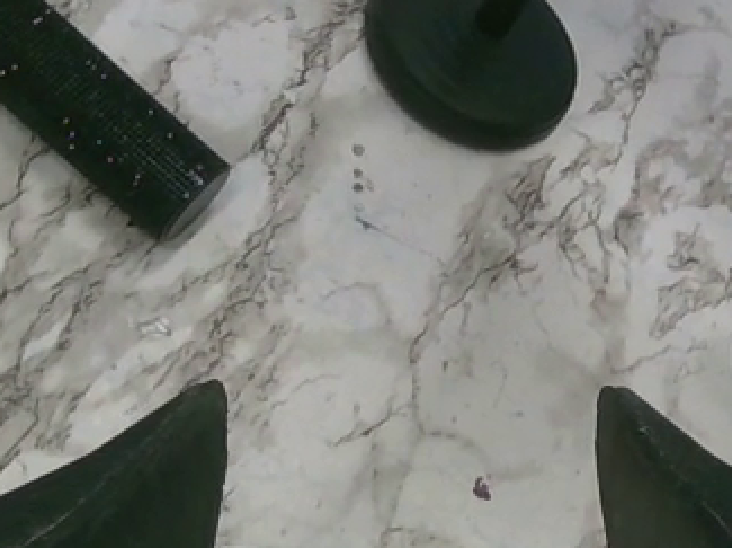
Q1. Identify whether the stand at x=471, y=48 is left or right of the gripper in the image. Tell me briefly.
A1. I'd say right.

Q2. How far does the hand need to go straight ahead to be even with the stand at x=471, y=48? Tell me briefly.
A2. Approximately 0.27 meters.

